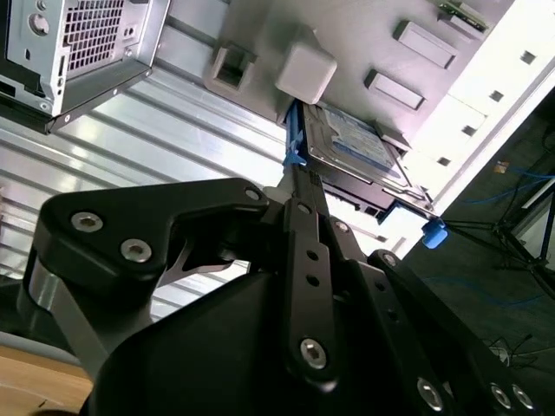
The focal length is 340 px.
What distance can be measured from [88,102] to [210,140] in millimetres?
156

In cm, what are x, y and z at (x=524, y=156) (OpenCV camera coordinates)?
(87.7, -17.6, 120.3)

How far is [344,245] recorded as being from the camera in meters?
0.12

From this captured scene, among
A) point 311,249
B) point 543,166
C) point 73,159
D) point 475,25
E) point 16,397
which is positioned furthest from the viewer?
point 543,166

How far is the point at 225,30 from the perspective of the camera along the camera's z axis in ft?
1.01

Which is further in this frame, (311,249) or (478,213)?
(478,213)

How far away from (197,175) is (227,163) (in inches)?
1.56

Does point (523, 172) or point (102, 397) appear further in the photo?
point (523, 172)

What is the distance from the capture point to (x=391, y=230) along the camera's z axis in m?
0.23

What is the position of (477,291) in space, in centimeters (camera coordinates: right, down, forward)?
(91.2, 38.9, 154.6)

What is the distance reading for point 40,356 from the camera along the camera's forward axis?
823mm

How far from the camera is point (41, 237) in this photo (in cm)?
7.1

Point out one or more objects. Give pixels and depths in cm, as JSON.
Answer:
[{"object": "disk", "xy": [357, 143], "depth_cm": 27.1}]

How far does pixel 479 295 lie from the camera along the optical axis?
1555 mm

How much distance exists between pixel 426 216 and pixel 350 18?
7.40 inches

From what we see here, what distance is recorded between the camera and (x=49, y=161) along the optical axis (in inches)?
15.39

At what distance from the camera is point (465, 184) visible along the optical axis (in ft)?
1.28

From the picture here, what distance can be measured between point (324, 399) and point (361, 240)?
38.8 centimetres
